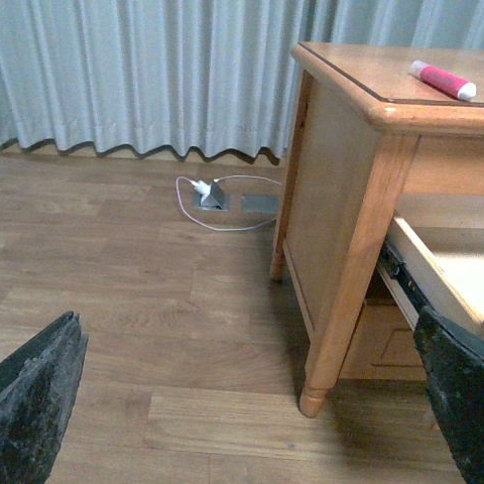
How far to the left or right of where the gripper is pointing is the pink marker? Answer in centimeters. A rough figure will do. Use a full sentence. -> The horizontal offset in the image from the tool tip to the pink marker is 22 cm right.
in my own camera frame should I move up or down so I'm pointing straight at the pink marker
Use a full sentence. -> For pointing at the pink marker, the required shift in the wrist image is up.
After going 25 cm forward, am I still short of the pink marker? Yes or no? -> Yes
